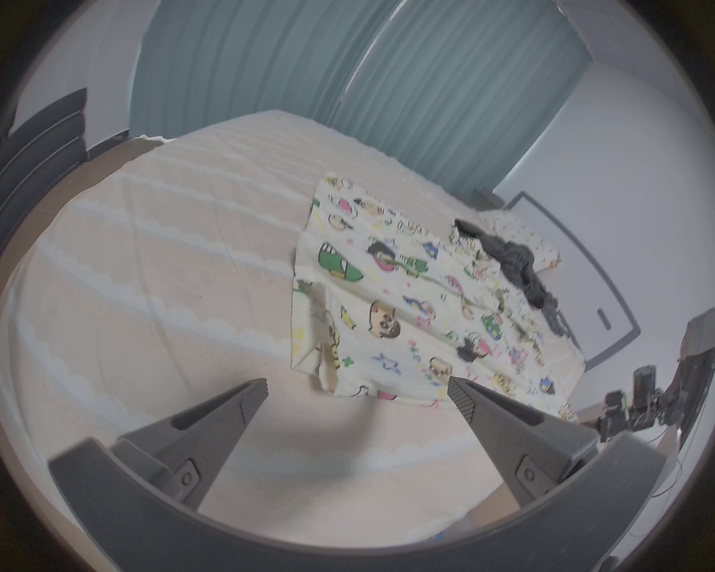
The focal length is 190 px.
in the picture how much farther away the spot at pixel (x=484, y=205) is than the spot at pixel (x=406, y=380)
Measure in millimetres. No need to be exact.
1418
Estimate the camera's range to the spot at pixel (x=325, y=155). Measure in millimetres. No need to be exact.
488
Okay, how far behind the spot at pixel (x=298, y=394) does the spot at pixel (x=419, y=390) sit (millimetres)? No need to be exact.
37
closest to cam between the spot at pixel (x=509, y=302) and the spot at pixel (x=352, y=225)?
spot at pixel (x=352, y=225)
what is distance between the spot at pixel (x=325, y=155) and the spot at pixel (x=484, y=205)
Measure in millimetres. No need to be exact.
1760
